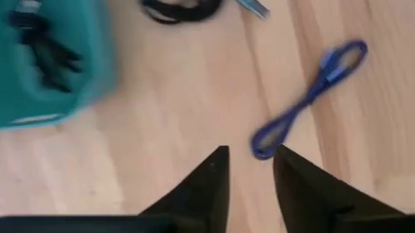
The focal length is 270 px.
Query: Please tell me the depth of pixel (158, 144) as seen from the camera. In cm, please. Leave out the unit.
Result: 32.9
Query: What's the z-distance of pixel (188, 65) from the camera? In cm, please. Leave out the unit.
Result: 30.0
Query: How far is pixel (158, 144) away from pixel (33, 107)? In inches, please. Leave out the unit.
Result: 5.5
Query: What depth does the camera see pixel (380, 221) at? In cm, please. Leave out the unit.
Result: 4.2
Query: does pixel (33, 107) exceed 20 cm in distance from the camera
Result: Yes
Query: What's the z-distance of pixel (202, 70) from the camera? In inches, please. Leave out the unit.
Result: 11.7
